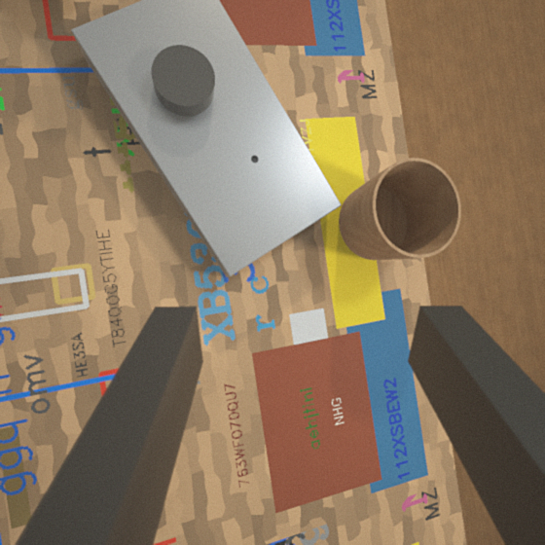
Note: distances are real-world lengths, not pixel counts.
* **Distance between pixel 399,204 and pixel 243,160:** 129 mm
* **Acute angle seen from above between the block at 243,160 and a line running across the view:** 57 degrees
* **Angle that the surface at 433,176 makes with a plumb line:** 1 degree
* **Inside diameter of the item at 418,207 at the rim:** 59 mm
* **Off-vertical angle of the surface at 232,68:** 90 degrees
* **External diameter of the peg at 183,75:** 36 mm
